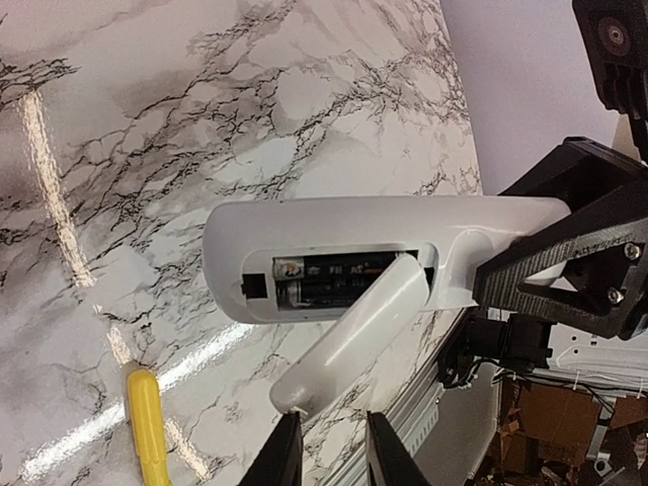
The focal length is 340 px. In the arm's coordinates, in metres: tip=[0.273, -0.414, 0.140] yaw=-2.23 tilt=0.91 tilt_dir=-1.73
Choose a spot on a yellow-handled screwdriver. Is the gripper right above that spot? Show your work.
Yellow-handled screwdriver: at (145, 405)
Spot straight below the gripper: (166, 339)
Gap right in the picture ≈ -0.023 m
Gap up in the picture ≈ -0.031 m
Picture right, in the arm's axes = (cos(yaw), sin(yaw)) = (cos(-2.23), sin(-2.23)) = (-0.612, -0.790)
Picture up, in the arm's axes = (-sin(yaw), cos(yaw)) = (0.790, -0.612)
Move = gap right · picture right + gap up · picture up = -0.023 · (-0.612, -0.790) + (-0.031) · (0.790, -0.612) = (-0.010, 0.037) m
New position = tip + move = (0.273, -0.414) + (-0.010, 0.037) = (0.263, -0.377) m
Length of the move = √((-0.010)² + 0.037²) = 0.038 m
Lined up (within 0.02 m)? 0.038 ≥ 0.02, so no
